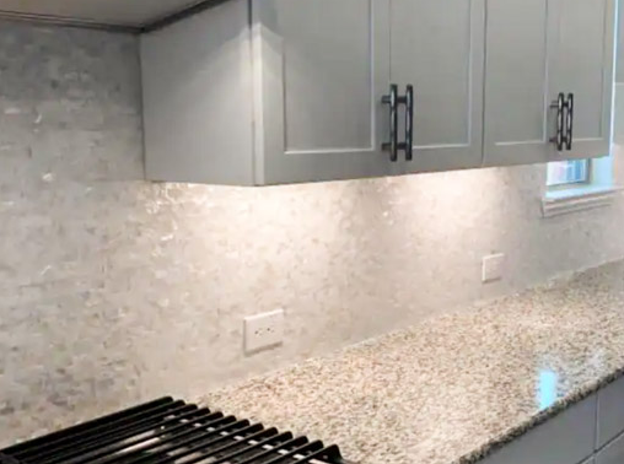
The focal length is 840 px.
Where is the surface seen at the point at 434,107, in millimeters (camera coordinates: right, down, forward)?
(285, -290, 1936)

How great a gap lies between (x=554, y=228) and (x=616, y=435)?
3.92 ft

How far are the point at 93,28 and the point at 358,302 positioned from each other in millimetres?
1013

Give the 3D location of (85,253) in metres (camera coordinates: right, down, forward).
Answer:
(-0.44, 0.04, 1.70)

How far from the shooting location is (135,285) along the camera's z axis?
1.79 m

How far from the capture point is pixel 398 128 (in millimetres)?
1828

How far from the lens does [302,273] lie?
83.9 inches

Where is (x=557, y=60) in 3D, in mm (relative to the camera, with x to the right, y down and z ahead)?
(702, -492, 2358)

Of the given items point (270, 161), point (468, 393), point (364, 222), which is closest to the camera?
point (270, 161)

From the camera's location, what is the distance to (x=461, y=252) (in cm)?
266

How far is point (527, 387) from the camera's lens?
1.90 metres

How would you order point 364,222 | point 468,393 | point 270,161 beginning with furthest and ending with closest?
point 364,222 → point 468,393 → point 270,161

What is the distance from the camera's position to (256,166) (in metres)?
1.55

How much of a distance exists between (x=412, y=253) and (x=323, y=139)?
2.86 feet

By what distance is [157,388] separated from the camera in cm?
185

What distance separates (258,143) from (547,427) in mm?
876

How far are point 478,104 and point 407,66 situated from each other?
0.30 meters

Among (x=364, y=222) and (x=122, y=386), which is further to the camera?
(x=364, y=222)

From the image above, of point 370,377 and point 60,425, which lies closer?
point 60,425

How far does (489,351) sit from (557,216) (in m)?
1.08

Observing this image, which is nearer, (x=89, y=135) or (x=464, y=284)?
(x=89, y=135)

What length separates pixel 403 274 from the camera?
2448 millimetres

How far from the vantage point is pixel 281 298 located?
6.84 feet
